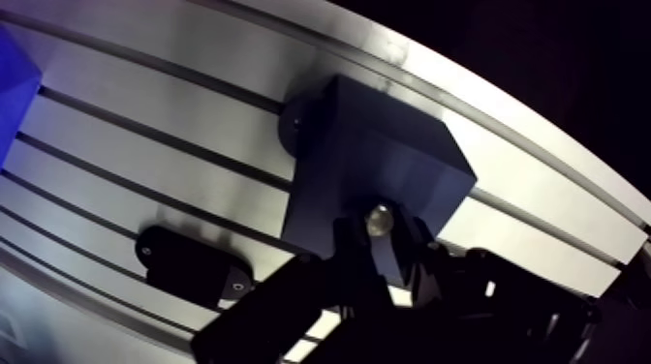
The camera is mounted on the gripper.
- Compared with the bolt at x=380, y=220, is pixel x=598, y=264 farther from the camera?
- Yep.
